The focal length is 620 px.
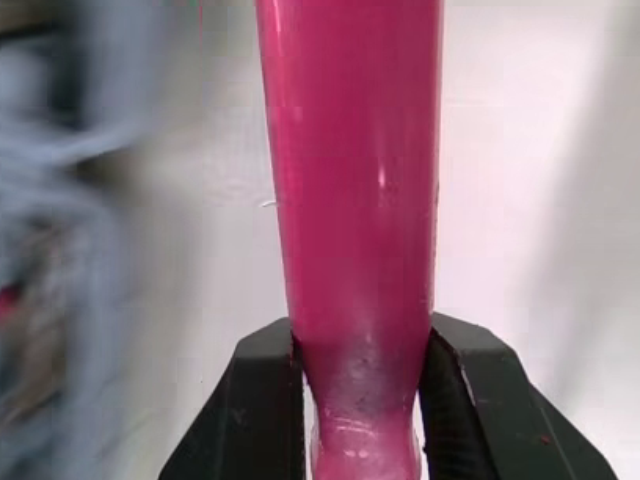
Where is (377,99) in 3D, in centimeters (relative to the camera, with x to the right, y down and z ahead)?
(0.6, -1.6, 7.2)

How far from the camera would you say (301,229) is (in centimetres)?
7.9

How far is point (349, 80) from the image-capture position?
0.071m

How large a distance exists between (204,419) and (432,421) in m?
0.034

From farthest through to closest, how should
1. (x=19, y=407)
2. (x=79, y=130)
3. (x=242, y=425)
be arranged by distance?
(x=19, y=407) > (x=79, y=130) > (x=242, y=425)

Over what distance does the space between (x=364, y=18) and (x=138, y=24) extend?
0.085 metres

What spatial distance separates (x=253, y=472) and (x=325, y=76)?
1.74 inches

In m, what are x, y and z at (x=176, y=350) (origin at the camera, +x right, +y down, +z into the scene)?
(-0.040, 0.031, 0.167)

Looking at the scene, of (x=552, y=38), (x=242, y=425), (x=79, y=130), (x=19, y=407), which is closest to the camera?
(x=242, y=425)

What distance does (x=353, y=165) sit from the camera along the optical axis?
7.4cm

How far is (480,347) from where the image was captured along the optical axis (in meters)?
0.081

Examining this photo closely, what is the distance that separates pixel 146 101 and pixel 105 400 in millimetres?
84

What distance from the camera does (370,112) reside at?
2.84 inches

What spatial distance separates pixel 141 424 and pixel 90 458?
0.020 metres

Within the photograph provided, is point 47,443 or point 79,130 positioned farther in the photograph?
point 47,443

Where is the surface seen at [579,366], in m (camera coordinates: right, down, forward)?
(0.059, 0.029, 0.138)

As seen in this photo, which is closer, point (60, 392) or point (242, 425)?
point (242, 425)

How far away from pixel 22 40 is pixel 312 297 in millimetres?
116

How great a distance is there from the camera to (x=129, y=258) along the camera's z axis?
15.6 cm

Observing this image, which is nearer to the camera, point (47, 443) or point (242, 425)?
point (242, 425)

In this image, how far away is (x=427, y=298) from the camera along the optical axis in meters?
0.085

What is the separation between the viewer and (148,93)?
143mm

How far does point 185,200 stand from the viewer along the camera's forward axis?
0.156m
